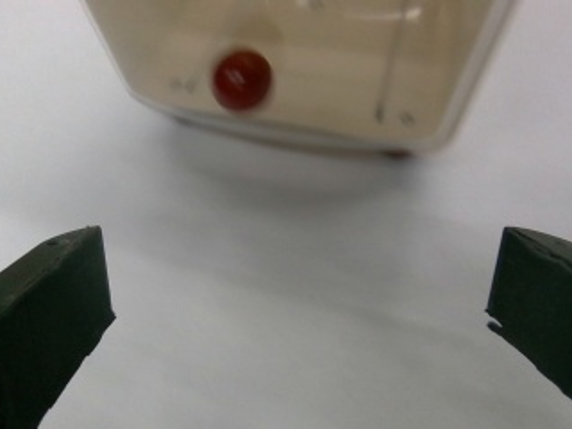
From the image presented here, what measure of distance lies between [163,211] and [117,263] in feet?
0.08

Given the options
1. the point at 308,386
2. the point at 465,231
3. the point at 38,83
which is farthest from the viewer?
the point at 38,83

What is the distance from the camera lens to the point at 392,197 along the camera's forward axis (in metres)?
0.15

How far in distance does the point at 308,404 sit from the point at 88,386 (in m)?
0.07

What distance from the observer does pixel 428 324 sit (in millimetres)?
123

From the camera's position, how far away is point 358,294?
0.13m

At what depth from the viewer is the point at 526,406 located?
0.11 meters

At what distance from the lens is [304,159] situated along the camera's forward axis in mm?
156

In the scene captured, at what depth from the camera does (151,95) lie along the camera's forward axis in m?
0.17

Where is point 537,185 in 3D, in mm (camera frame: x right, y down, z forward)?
(90, -11, 144)

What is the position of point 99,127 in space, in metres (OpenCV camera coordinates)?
(-0.086, -0.040, 0.173)

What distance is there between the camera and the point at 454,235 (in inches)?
5.39

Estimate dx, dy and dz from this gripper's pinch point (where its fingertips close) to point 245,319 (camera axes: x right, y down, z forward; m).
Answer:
(-0.016, 0.028, 0.014)

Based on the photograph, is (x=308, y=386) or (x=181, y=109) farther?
(x=181, y=109)

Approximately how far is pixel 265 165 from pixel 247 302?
0.06 meters

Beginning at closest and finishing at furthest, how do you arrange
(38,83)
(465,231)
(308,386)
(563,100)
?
(308,386) → (465,231) → (563,100) → (38,83)

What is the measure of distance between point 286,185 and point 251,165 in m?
0.02

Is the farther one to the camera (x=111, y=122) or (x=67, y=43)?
(x=67, y=43)

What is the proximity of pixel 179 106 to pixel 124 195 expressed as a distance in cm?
4.4

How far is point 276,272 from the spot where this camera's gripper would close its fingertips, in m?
0.03

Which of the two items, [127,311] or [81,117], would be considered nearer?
[127,311]

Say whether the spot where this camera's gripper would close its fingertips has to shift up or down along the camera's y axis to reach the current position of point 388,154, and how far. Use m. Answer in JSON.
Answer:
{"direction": "up", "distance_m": 0.030}

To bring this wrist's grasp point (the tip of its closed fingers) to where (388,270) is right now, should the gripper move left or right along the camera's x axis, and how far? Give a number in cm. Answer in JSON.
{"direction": "right", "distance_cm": 3.1}

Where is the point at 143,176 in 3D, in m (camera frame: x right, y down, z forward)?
(-0.059, -0.016, 0.158)

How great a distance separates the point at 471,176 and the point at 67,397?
0.16m

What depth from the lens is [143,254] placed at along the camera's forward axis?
14.0cm

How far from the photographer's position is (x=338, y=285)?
0.13 meters
